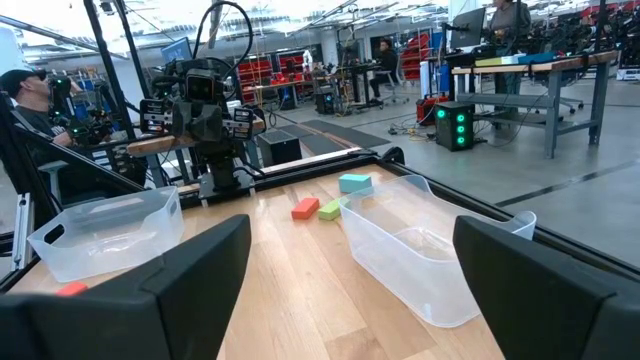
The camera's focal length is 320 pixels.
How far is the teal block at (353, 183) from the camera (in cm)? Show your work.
Actual size ≈ 6.6 cm
Endpoints: (339, 183), (371, 183)
Size in pixels = 371 − 339 = 32 px
Distance = focal length × actual size ÷ size in pixels = 320 × 6.6 ÷ 32 = 66.0 cm
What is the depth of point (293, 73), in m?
5.395
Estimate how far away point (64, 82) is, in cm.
173.9
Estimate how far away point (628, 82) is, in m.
4.671
